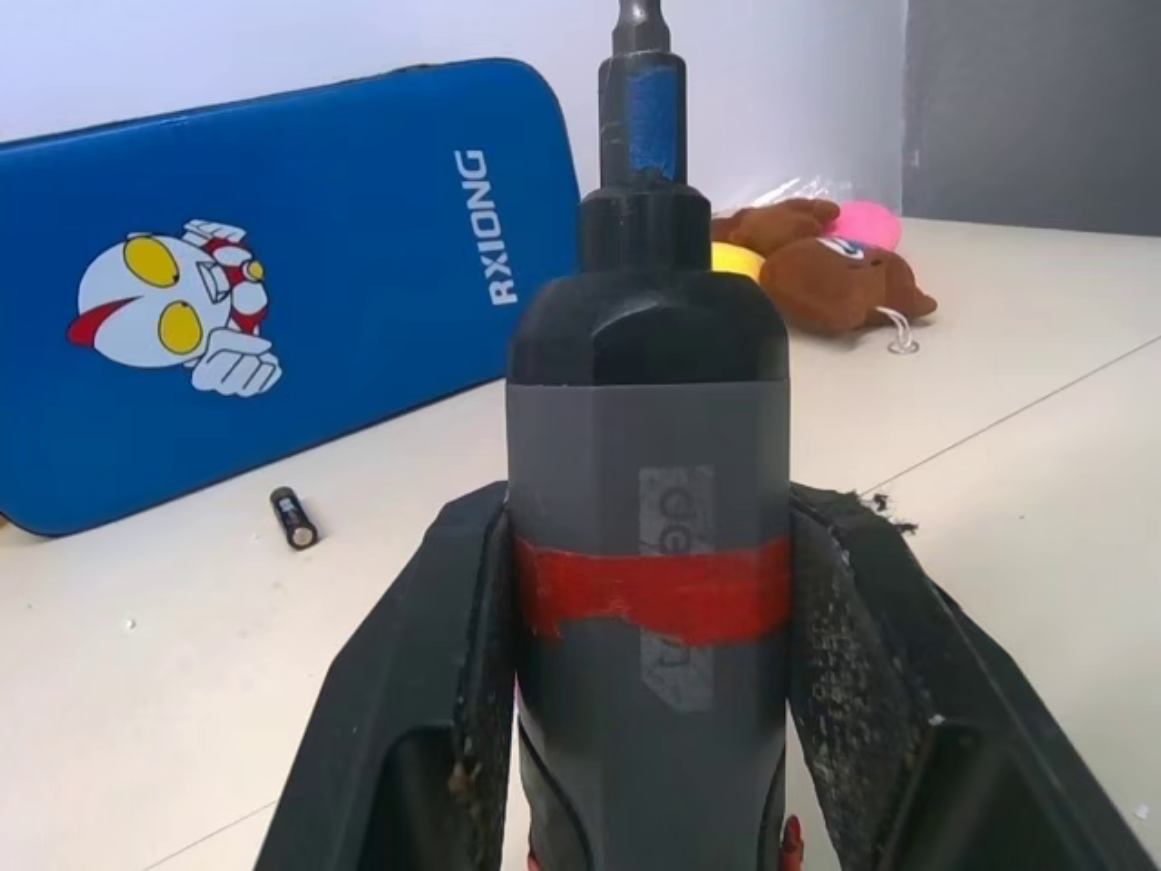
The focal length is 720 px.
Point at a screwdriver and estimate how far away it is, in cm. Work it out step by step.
Pixel: (650, 380)
Edge pixels: (508, 435), (788, 435)
Size in pixels = 788 - 508 = 280 px
Actual size ~ 3.2 cm
Depth = focal length * actual size / size in pixels = 720 * 3.2 / 280 = 8.2 cm
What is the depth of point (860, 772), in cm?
6.7
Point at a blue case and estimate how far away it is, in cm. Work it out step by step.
Pixel: (240, 282)
Edge pixels: (242, 104), (307, 446)
Size in pixels = sqrt((307 - 242)**2 + (446 - 104)**2) = 348 px
Actual size ~ 18.1 cm
Depth = focal length * actual size / size in pixels = 720 * 18.1 / 348 = 37.4 cm
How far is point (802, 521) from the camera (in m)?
0.08
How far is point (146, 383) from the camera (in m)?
0.36
